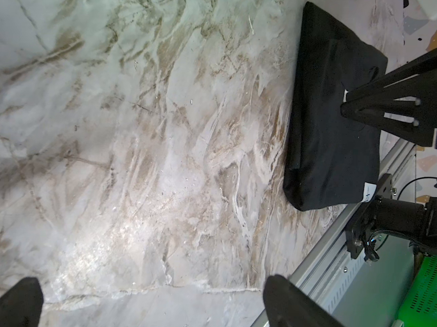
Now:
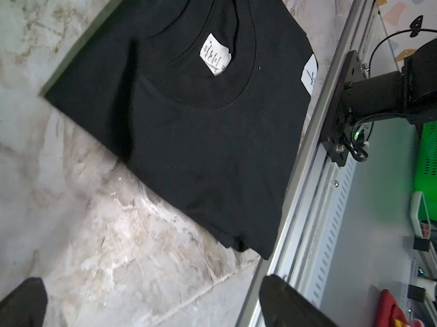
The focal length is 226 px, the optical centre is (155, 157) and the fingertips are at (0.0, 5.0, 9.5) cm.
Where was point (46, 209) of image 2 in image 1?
[188, 171]
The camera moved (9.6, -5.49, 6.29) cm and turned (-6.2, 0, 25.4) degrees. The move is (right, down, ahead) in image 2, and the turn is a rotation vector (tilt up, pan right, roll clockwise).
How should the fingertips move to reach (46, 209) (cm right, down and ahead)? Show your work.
Same point in image 1: (188, 171)
Lens distortion: small
Without the rotation = (188, 171) rotated by (6.2, 0, -25.4) degrees = (186, 132)
Disparity in x = 186 − 46 = 140 px
Pixels from centre = 186 − 155 = 31 px
Depth = (focal length × move right − pixels from centre × move ahead) / disparity = (226 × 9.6 − 31 × 6.29) / 140 = (2169.6 − 194.99) / 140 = 1974.61 / 140 = 14.1 cm
Right of the camera ≈ -6.8 cm
Down from the camera ≈ 3.0 cm
From the fingertips = (right, down, depth) − fingertips = (-6.8, 3.0, 14.1) − (0.0, 5.0, 9.5) = (-6.8, -2.0, 4.6) cm
Between the fingers? no
